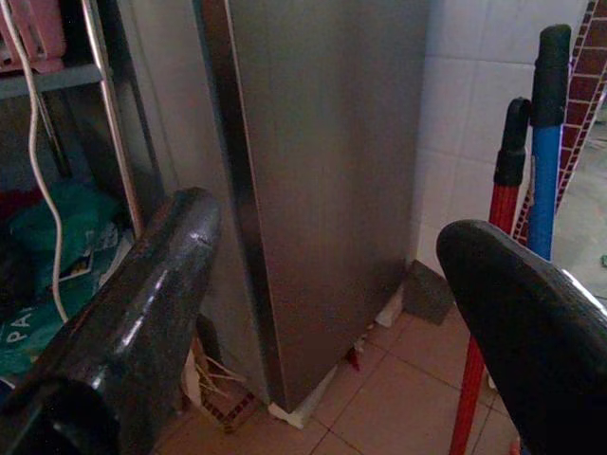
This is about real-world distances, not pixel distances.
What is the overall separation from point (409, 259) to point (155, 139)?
84.0 centimetres

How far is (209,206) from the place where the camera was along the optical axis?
9.3 centimetres

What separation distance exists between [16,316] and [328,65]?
2.015 ft

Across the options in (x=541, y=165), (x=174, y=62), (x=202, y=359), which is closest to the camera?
(x=541, y=165)

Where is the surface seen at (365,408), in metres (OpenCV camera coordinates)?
(0.144, 0.447, 0.938)

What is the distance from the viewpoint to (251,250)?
2.043 ft

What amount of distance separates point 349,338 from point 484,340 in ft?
3.090

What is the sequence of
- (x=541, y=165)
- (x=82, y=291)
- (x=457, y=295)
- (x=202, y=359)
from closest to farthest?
(x=457, y=295)
(x=541, y=165)
(x=82, y=291)
(x=202, y=359)

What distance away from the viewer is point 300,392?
0.857 metres

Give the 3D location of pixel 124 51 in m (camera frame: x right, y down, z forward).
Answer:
(-0.276, -0.264, 0.580)

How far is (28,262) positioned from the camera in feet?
1.974

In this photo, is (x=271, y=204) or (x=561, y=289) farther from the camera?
(x=271, y=204)

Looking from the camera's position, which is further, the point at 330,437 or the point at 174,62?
the point at 330,437

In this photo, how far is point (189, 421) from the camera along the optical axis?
929mm

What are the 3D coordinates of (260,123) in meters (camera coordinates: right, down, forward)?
(-0.064, -0.140, 0.528)

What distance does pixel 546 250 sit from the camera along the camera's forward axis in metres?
0.348

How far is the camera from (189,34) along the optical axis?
0.478 meters

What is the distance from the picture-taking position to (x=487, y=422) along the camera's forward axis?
895 mm

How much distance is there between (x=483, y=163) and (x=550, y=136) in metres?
0.717

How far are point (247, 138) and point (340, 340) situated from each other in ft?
2.001

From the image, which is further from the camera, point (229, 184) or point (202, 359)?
point (202, 359)

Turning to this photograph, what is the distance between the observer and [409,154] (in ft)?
3.177

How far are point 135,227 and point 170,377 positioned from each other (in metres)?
0.685
